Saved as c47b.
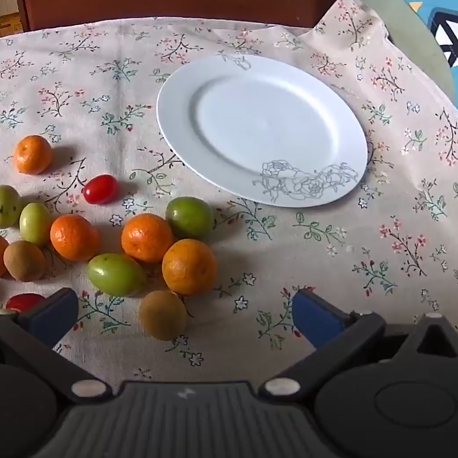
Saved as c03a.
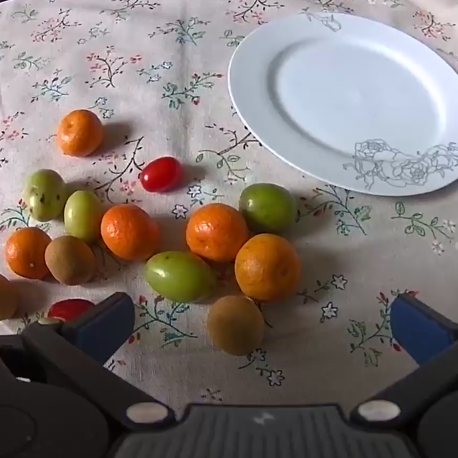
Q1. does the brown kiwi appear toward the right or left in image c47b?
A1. Left

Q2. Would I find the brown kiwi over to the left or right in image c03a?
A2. Left

